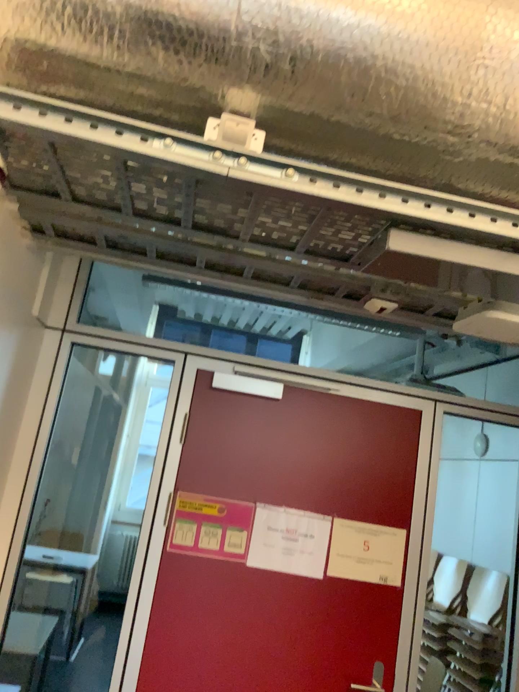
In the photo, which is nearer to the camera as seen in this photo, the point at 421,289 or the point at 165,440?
the point at 421,289

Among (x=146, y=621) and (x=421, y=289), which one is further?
(x=146, y=621)

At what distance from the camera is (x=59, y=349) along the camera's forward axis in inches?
85.5

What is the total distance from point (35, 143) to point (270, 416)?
141 centimetres

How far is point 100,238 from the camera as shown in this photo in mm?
1716

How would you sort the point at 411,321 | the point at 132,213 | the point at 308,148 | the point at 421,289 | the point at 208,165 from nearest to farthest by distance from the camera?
the point at 208,165 < the point at 308,148 < the point at 132,213 < the point at 421,289 < the point at 411,321

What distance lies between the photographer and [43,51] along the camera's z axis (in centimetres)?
117

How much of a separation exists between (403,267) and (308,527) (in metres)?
1.27

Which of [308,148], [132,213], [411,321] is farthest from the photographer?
[411,321]

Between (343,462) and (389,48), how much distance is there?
1563 mm

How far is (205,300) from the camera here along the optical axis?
346 centimetres

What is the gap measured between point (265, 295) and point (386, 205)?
76cm

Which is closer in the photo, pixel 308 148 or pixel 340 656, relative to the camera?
pixel 308 148

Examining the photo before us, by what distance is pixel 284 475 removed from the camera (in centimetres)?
224

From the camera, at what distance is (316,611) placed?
2164 mm

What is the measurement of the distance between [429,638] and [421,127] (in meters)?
3.92

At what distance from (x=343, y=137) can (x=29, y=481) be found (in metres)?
1.65

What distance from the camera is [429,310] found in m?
1.75

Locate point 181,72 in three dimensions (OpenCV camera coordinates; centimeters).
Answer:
(-16, -54, 117)

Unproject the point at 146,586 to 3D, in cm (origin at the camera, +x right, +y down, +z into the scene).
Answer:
(-40, 89, 208)

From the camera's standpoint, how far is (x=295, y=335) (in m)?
3.50

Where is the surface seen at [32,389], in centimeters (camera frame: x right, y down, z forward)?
(-80, 18, 204)

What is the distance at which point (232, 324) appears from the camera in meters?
3.45
